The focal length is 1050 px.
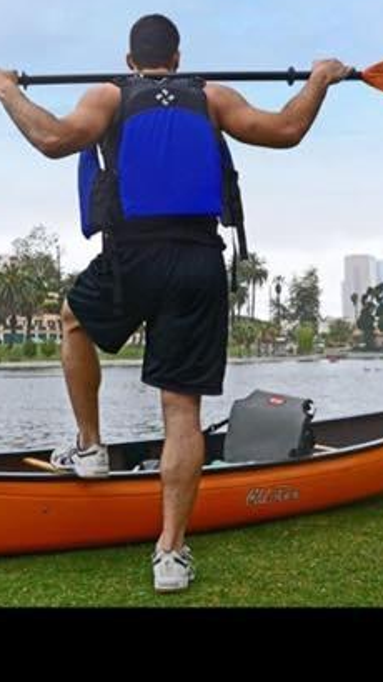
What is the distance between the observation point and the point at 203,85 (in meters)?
2.04

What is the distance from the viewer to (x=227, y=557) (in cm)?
221

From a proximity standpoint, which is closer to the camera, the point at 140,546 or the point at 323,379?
the point at 140,546

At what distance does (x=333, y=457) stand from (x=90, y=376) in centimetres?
69

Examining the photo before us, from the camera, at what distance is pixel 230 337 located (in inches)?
94.5

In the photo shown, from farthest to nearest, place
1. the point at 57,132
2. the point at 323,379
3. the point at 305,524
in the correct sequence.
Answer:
the point at 323,379
the point at 305,524
the point at 57,132

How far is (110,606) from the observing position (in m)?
1.97

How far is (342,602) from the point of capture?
1978 millimetres

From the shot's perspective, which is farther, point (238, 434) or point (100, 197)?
point (238, 434)

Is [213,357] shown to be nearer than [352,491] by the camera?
Yes

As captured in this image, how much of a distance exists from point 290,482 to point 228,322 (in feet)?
1.73

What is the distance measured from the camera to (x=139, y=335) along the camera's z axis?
2.13 m

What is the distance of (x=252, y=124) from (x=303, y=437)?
3.02 feet

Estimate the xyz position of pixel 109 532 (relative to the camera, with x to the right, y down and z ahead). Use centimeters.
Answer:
(-18, 40, 226)

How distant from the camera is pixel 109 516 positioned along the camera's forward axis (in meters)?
2.24

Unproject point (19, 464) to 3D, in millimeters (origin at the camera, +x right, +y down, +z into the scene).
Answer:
(-419, 299, 2560)

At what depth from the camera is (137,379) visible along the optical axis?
2167mm

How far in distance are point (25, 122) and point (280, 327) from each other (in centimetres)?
99

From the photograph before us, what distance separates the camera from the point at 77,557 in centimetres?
222

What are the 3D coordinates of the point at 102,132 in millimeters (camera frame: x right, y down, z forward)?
(-171, -402, 2000)

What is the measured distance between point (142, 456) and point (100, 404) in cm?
35

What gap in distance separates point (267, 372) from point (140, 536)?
645 mm

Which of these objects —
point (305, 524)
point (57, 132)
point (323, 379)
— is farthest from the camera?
point (323, 379)
